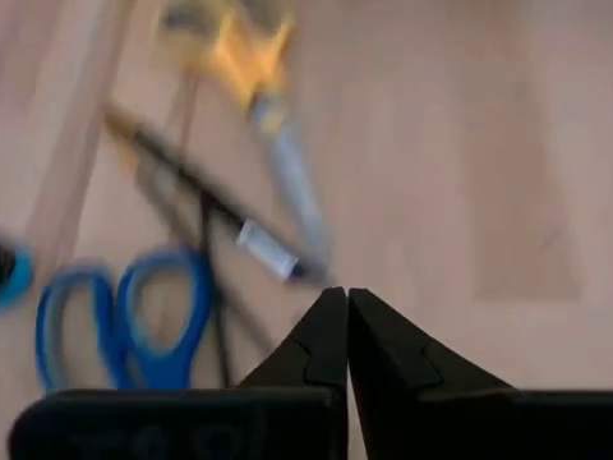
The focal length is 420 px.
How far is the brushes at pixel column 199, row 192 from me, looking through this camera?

20.1 centimeters.

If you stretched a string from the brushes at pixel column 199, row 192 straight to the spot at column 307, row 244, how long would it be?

5.9 centimeters.

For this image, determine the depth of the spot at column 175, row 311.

18.1 centimeters.

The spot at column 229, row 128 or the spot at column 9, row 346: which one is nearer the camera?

The spot at column 9, row 346.

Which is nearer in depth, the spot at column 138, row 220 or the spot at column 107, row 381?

The spot at column 107, row 381.

